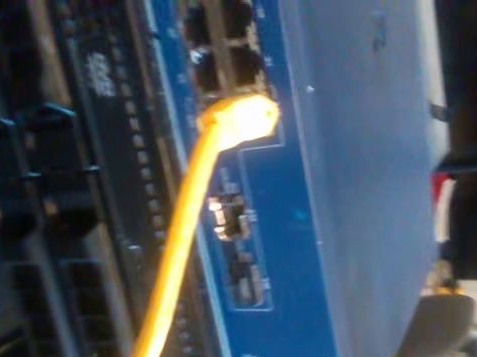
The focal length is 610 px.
* **the port at (246, 283) estimated length:** 2.1 cm
* **the port at (246, 283) width:** 1.1 cm
* **estimated depth of the port at (246, 283):** 21.8 cm
